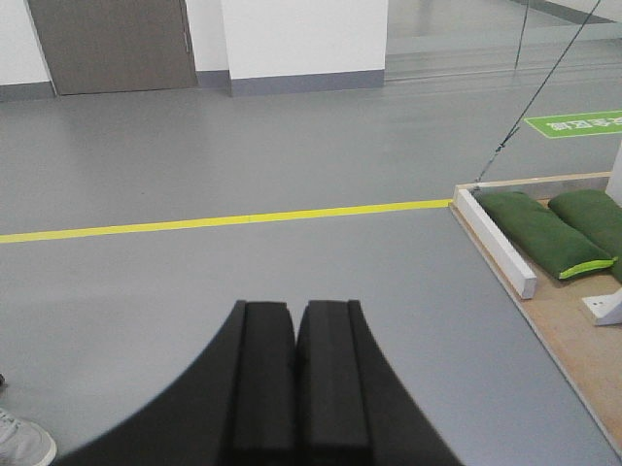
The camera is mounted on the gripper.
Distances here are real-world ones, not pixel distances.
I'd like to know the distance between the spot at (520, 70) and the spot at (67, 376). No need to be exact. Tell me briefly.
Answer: They're about 10 feet apart.
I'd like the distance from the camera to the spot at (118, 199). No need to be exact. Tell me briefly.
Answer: Maybe 6 feet.
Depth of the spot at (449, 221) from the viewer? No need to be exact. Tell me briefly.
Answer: Maybe 6 feet.
